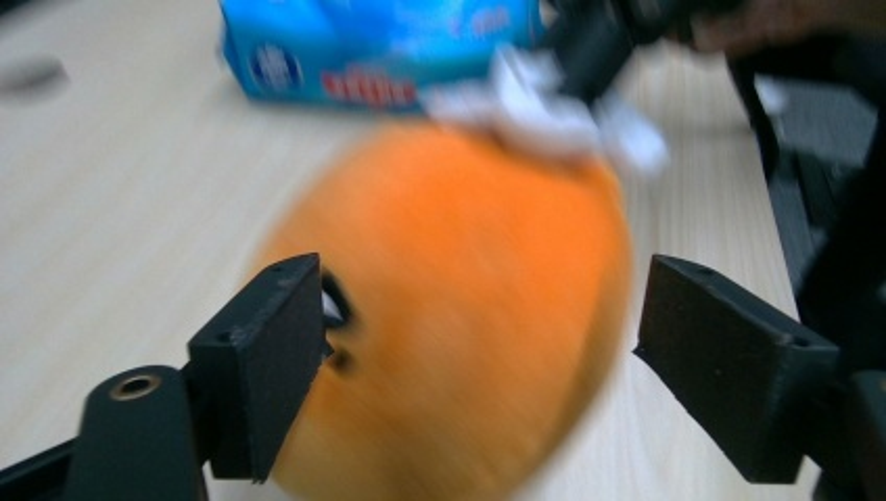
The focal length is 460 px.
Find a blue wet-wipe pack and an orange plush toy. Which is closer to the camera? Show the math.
Blue wet-wipe pack: at (343, 53), depth: about 27.4 cm
Orange plush toy: at (467, 234), depth: about 12.1 cm
Comparison: 12.1 < 27.4
Answer: orange plush toy
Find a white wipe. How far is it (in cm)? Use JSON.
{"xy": [546, 124], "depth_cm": 12.3}
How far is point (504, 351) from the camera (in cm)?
11.4
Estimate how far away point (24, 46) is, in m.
0.360
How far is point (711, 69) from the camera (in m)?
0.358
